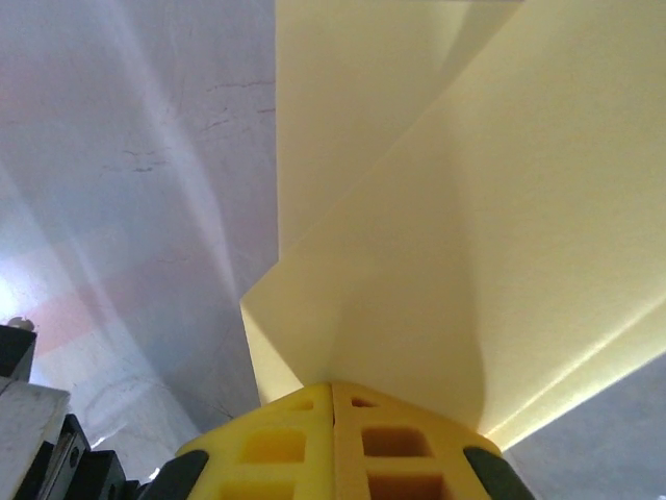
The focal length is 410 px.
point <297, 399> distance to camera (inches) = 3.2
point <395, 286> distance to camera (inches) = 2.9
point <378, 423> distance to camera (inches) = 2.8
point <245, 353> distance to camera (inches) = 4.4
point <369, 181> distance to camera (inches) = 2.7
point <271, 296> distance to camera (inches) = 3.8
